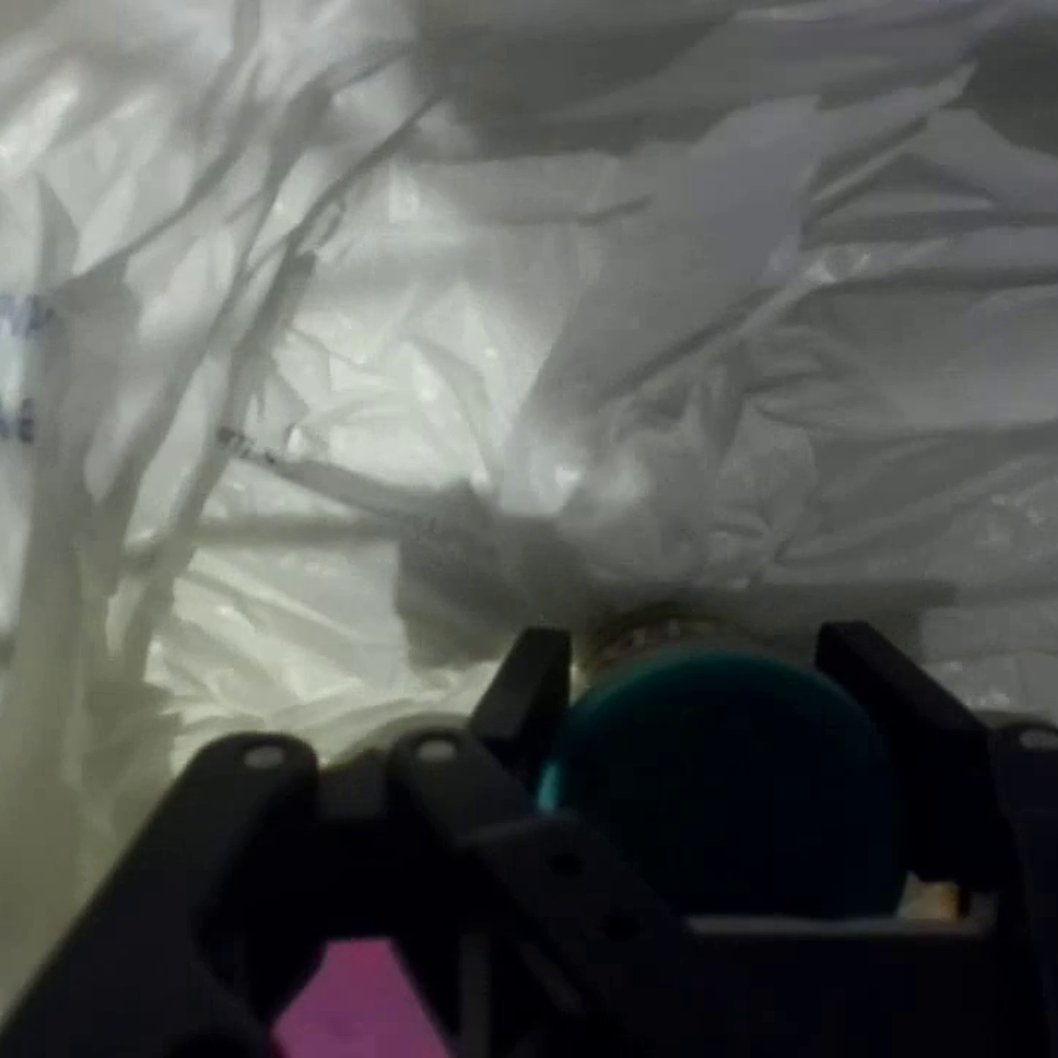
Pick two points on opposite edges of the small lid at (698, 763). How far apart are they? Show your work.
Real size ≈ 4.6 cm
Endpoints: (561, 725), (902, 821)
Size in the image = √((902 − 561)² + (821 − 725)²) = 354 px
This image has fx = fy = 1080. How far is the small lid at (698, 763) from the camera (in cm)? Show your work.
Depth = focal length × real size ÷ size in the image = 1080 × 4.6 ÷ 354 = 14.0 cm
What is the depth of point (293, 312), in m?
0.163
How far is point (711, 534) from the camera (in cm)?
17.6
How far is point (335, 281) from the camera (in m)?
0.165
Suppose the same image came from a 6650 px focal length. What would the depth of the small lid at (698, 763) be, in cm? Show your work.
Depth = focal length × real size ÷ size in the image = 6650 × 4.6 ÷ 354 = 86.4 cm
